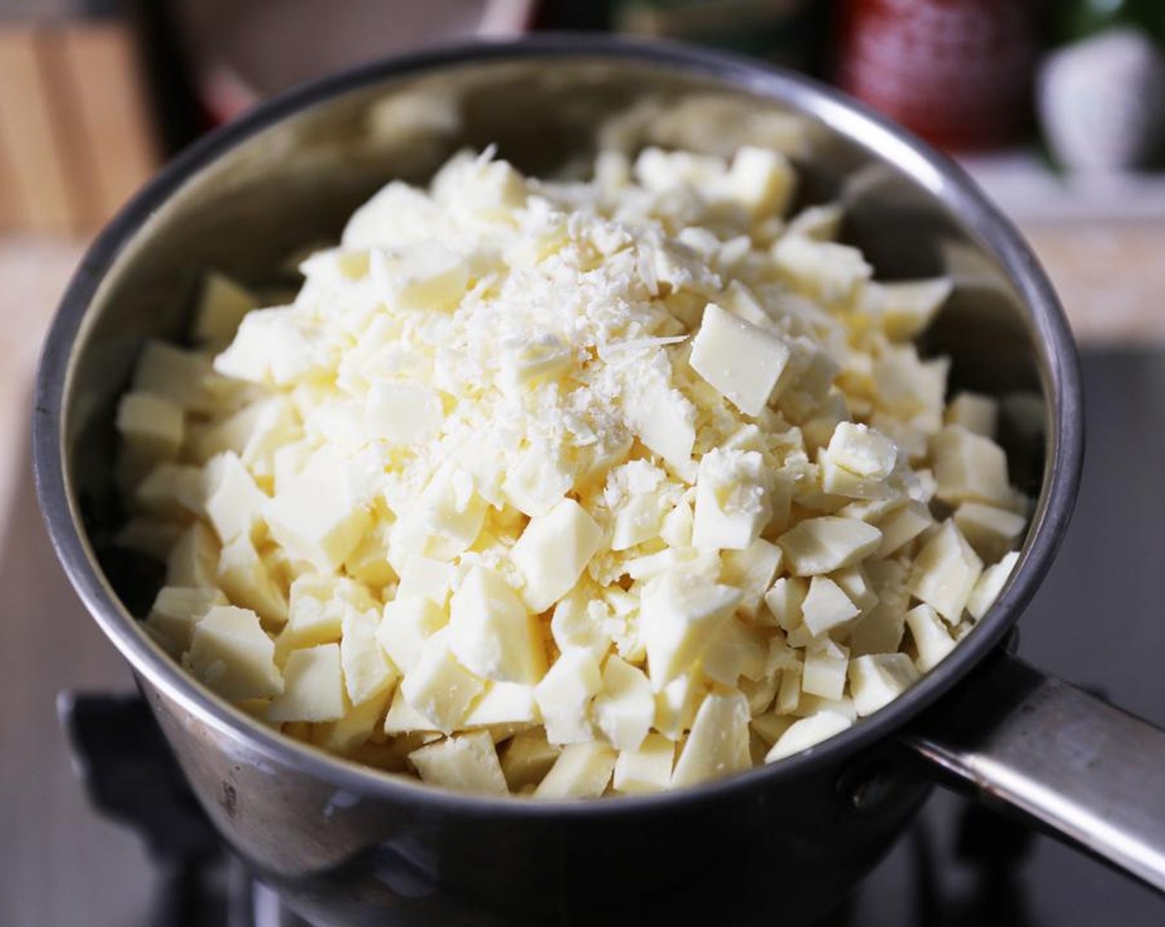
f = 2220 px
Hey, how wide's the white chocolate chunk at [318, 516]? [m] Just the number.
0.018
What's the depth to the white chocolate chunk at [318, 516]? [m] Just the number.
0.379
